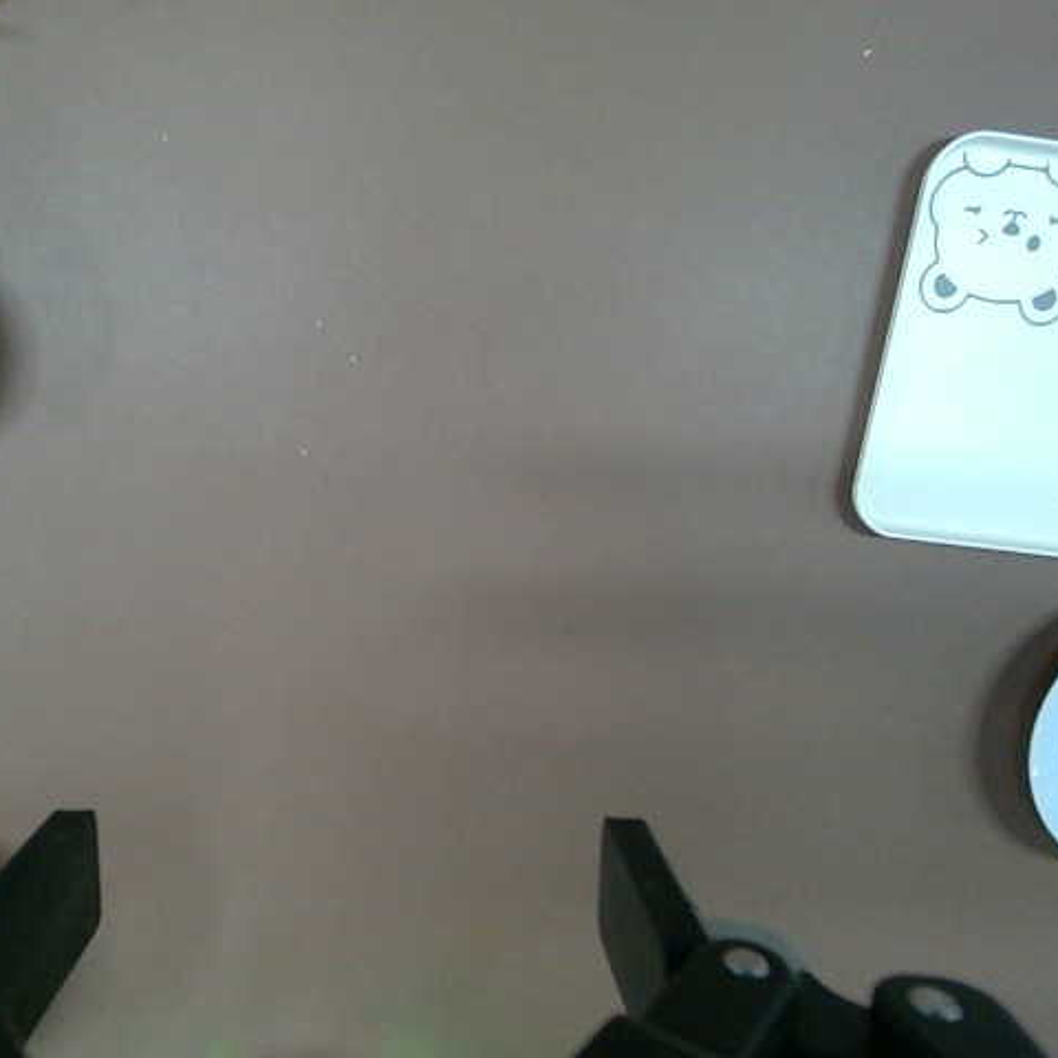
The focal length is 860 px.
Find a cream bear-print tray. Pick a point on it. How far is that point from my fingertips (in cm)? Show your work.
Where the fingertips would meet: pixel (352, 861), depth: about 16.4 cm
Cream bear-print tray: pixel (984, 439), depth: about 59.0 cm
Forward = object depth - fingertip depth = 59.0 - 16.4 = 42.6 cm
Right of the fingertips: about 41.3 cm
Down from the fingertips: about -13.1 cm
Distance = sqrt(forward^2 + right^2 + down^2) = sqrt(42.6^2 + 41.3^2 + (-13.1)^2) = 60.8 cm
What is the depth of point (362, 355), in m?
0.569
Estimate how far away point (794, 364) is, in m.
0.579
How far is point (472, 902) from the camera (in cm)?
65.0
